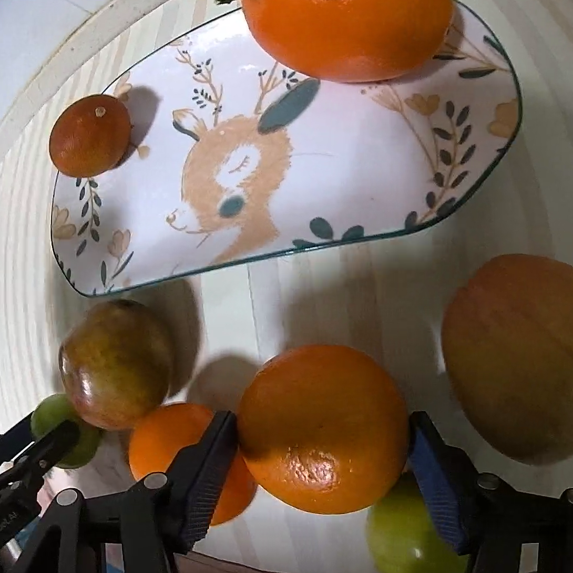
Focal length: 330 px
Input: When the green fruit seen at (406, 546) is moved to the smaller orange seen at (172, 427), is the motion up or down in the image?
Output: up
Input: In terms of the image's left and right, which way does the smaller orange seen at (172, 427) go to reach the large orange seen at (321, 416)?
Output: right
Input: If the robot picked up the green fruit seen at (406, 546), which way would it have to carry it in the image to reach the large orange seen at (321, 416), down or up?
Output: up
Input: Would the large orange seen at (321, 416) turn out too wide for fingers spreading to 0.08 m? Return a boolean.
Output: false
